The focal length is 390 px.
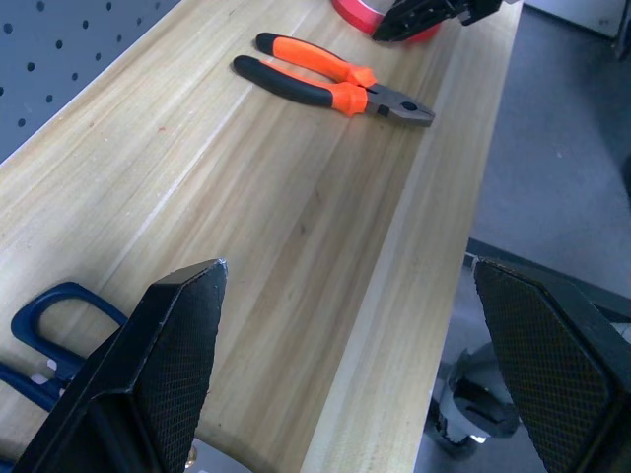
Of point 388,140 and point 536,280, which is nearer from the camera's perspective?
point 536,280

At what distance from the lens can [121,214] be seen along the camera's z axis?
0.787 feet

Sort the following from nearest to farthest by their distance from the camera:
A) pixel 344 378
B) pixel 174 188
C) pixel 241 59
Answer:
pixel 344 378, pixel 174 188, pixel 241 59

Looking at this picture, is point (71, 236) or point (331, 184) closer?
point (71, 236)

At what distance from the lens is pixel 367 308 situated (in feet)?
0.778

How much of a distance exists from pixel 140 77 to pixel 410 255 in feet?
0.782

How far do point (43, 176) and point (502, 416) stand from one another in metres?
0.522

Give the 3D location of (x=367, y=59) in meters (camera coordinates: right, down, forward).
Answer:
(0.046, -0.157, 0.342)

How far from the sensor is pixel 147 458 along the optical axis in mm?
63

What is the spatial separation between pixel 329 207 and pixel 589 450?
214 millimetres

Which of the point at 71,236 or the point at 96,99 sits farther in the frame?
the point at 96,99

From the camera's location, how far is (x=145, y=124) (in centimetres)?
27.2

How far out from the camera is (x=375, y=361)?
0.734ft

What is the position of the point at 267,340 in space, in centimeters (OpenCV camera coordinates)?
(-2.7, 5.8, 22.0)

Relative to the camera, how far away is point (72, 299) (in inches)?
8.40

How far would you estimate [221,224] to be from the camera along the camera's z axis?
0.812 ft

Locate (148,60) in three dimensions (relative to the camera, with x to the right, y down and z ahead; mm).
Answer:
(-130, -138, 301)

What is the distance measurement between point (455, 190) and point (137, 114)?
0.778 ft

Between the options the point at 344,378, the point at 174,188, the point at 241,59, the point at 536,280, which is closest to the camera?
the point at 536,280

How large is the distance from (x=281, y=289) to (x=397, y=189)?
4.46 inches

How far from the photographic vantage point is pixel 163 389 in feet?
0.214

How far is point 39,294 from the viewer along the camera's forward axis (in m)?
0.213

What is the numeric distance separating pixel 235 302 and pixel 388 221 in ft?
0.381
